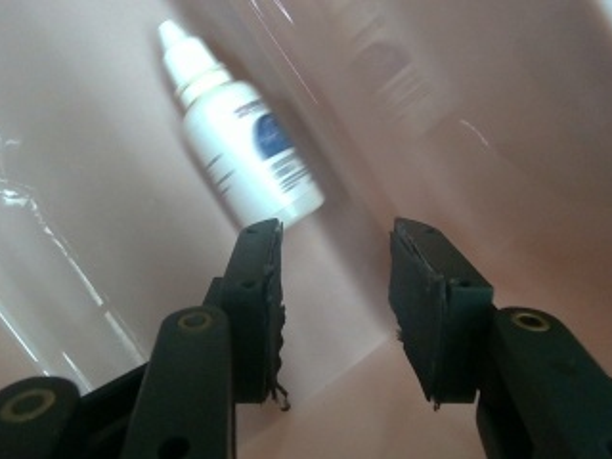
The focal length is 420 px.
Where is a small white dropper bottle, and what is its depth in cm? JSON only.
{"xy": [241, 144], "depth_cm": 15.4}
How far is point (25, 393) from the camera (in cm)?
6.0
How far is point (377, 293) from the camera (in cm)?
17.4
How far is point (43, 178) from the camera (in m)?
0.159
